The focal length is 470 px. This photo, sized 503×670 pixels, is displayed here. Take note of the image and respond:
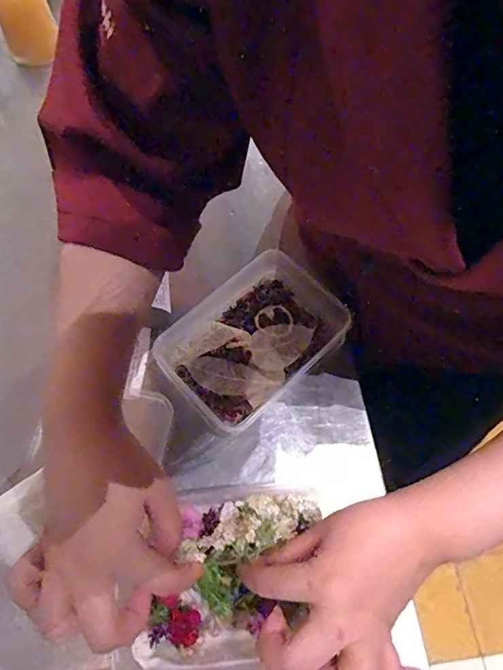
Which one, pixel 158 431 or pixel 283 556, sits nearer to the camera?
pixel 283 556

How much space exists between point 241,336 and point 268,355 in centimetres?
3.4

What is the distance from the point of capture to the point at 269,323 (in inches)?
19.48

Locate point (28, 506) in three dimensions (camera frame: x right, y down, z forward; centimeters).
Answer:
(-19.3, 14.9, 41.0)

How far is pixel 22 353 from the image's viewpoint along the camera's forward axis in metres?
0.504

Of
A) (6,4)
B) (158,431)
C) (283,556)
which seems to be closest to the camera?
(283,556)

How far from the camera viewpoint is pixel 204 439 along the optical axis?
460 millimetres

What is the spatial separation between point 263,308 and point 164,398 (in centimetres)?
13.8

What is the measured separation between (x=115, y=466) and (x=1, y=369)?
0.166 m

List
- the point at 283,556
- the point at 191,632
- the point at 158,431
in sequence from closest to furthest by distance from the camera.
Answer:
1. the point at 283,556
2. the point at 191,632
3. the point at 158,431

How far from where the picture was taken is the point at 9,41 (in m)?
0.692

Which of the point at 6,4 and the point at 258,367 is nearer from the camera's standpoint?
the point at 258,367

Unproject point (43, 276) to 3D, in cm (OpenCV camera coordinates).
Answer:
(-24.1, -6.8, 55.0)

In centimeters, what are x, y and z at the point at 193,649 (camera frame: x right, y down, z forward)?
(-4.3, 23.1, 34.7)

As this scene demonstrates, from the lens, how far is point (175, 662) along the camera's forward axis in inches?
13.36

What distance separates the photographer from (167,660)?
34.2 cm

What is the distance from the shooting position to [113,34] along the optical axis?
0.288 m

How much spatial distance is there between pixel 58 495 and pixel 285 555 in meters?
0.220

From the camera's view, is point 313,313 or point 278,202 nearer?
point 313,313

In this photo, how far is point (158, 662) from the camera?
340 millimetres

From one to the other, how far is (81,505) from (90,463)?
0.039 meters

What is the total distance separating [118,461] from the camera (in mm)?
447

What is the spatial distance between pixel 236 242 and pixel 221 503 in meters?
0.332
